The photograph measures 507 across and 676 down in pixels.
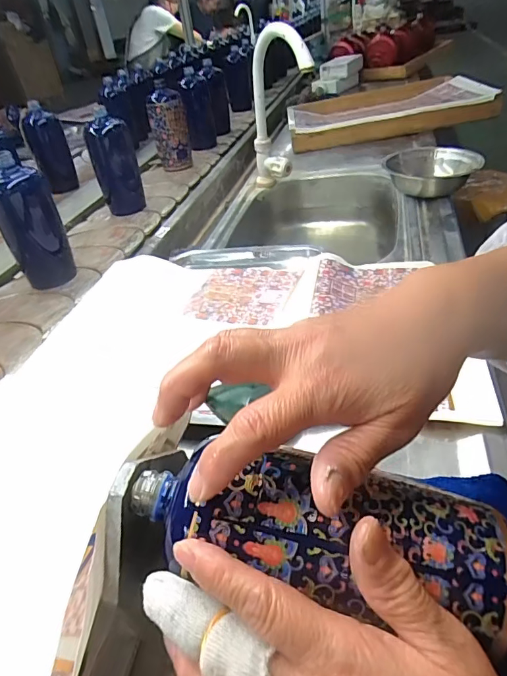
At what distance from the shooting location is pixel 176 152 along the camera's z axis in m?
1.076

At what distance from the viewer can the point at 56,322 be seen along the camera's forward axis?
592 mm

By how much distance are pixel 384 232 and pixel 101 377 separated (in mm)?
682

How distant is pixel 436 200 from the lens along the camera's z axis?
755 millimetres

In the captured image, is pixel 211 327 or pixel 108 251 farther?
pixel 108 251

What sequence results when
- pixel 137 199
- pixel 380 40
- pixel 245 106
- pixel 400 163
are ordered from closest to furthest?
pixel 400 163
pixel 137 199
pixel 245 106
pixel 380 40

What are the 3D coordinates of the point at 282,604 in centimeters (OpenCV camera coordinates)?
(1.2, 10.7, 17.7)

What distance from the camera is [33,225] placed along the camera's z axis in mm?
660

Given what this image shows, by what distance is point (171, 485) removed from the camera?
24.5 cm

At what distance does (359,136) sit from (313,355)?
1.073 meters

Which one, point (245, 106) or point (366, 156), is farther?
point (245, 106)

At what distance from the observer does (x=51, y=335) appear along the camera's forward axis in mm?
561

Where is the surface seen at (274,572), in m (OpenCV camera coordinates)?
(0.010, 0.105, 0.198)

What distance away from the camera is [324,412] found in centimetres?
19.3

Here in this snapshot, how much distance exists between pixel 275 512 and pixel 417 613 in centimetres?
6.8

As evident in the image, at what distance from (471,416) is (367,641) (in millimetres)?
262

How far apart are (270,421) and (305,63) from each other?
2.431 feet

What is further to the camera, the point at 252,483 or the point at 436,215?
the point at 436,215

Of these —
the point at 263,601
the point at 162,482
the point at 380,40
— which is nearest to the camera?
the point at 263,601

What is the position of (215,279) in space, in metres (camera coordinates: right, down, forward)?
(-0.057, -0.088, 0.660)

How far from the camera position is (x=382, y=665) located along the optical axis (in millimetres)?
162

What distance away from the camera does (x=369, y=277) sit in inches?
23.40

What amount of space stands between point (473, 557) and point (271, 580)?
9.2cm
